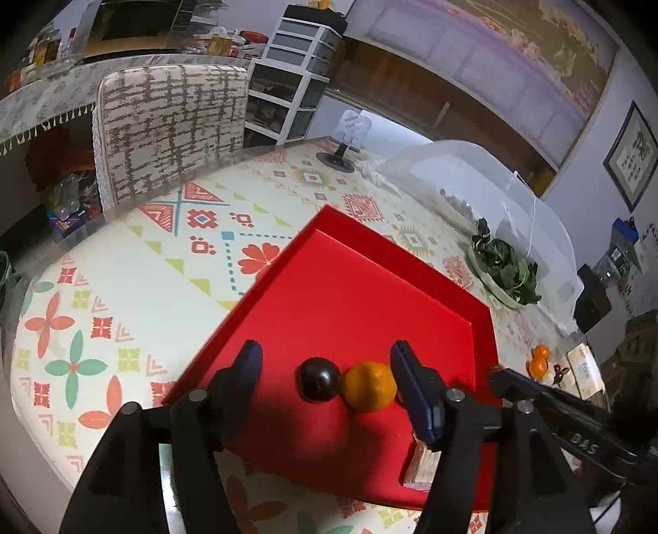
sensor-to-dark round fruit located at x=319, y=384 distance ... 0.134 m
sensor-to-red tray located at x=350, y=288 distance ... 0.236 m
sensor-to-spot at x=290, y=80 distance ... 1.020 m
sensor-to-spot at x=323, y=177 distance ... 0.392 m
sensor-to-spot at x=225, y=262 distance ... 0.201 m
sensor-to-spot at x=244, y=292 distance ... 0.190 m
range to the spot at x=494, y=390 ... 0.146 m
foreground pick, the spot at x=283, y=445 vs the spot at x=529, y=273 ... the spot at x=283, y=445
